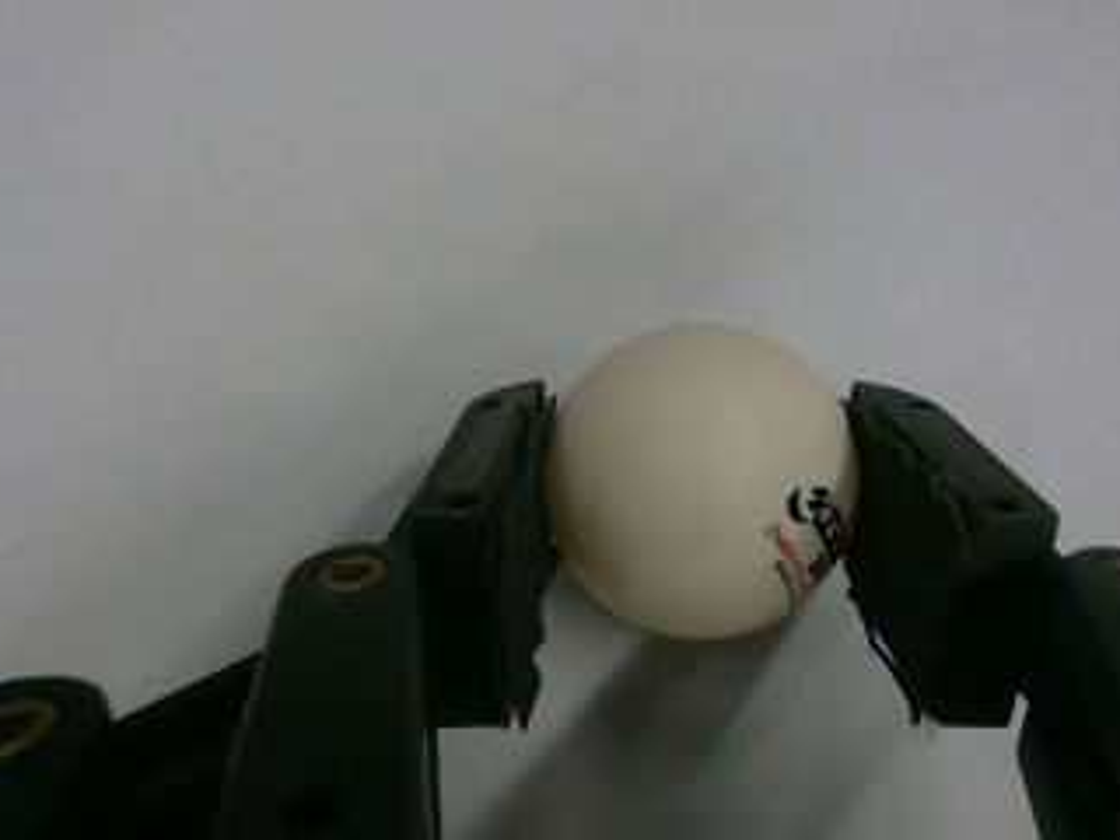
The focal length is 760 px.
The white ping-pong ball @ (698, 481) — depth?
2.8in
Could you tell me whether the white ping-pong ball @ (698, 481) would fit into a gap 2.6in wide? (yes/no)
yes
